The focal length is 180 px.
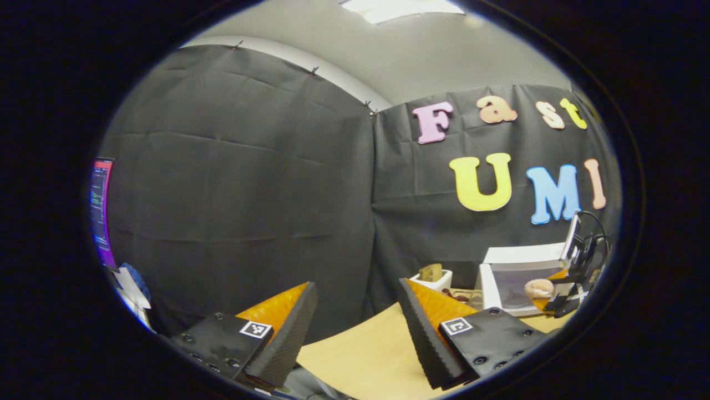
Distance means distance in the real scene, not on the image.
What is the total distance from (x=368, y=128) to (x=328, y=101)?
0.386 m

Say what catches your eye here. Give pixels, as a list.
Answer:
- wooden table [366,355]

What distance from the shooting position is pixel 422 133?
1034mm

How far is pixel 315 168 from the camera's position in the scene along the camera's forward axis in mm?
837

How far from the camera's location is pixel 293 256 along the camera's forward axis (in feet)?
2.293

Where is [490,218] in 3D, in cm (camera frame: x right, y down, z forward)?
(67.8, 8.2, 69.7)

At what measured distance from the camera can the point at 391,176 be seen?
3.608 ft

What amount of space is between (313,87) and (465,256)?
1.395 metres

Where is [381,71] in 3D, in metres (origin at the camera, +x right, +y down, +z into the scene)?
(0.406, -2.252, 1.914)

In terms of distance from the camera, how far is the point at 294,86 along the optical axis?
0.755 metres

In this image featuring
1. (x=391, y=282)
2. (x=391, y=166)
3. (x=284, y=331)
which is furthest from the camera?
(x=391, y=166)

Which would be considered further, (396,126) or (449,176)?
(396,126)

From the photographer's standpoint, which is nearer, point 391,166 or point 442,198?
point 442,198

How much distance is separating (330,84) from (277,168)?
0.844 m

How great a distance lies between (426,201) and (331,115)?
803 mm

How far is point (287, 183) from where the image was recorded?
0.720 metres

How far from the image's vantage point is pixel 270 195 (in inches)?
26.02

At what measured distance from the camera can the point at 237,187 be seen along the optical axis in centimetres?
55.7
